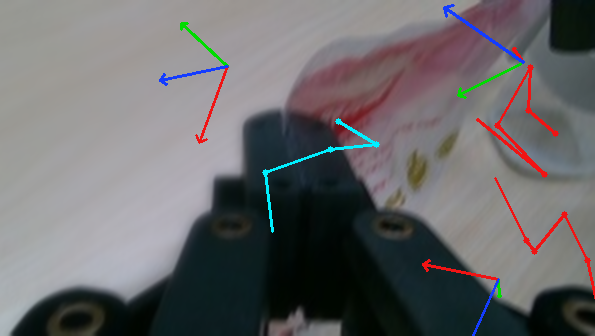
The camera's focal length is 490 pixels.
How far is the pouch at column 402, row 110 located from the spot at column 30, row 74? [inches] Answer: 12.5
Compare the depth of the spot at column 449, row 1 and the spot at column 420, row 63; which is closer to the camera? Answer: spot at column 420, row 63
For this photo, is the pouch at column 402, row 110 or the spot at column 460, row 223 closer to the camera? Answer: pouch at column 402, row 110
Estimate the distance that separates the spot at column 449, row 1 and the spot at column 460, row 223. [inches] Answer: 10.7
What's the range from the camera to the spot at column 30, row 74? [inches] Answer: 13.7
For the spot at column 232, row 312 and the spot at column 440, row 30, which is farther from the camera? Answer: spot at column 440, row 30
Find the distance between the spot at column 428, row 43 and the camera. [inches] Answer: 5.1
